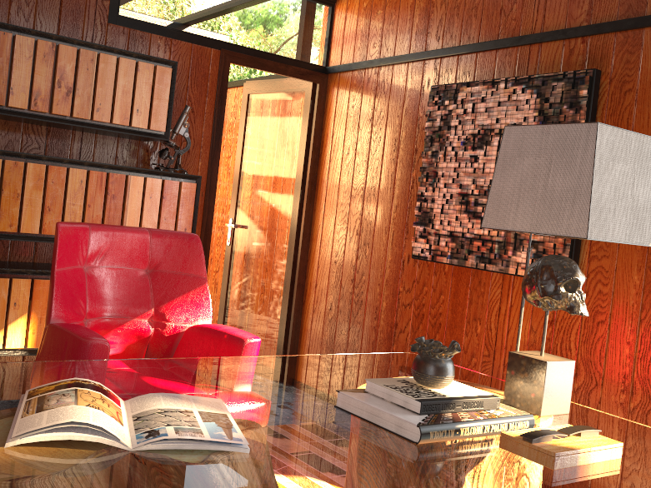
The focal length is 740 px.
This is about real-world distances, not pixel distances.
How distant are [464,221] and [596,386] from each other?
927 millimetres

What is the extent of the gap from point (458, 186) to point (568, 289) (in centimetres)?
162

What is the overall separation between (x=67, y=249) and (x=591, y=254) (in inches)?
79.1

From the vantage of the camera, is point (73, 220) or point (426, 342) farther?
point (73, 220)

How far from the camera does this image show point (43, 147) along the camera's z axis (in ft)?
11.5

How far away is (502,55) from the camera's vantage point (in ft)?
11.2

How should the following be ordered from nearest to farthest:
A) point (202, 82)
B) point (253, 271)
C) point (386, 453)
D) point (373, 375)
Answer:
point (386, 453), point (373, 375), point (202, 82), point (253, 271)

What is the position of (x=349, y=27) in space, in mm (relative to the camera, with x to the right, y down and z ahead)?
(142, -1278, 4341)

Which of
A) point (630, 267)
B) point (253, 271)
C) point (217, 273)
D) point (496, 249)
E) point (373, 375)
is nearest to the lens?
point (373, 375)

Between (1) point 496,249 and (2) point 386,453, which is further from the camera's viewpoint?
(1) point 496,249

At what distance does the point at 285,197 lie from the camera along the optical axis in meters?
4.63

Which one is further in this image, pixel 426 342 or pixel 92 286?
pixel 92 286

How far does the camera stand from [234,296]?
491cm

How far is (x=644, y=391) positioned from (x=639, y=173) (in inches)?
49.5

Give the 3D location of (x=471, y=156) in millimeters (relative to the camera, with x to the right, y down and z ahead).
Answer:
(673, -408, 3448)

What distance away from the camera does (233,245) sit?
195 inches

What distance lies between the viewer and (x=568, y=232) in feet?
5.80

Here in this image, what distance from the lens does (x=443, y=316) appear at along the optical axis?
11.9 ft

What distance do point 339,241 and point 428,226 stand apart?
0.78 metres

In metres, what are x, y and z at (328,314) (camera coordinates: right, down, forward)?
(0.02, 0.41, 4.33)

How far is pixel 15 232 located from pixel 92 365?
1584mm

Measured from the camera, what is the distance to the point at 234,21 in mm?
4088

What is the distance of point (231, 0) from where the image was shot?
4062 mm
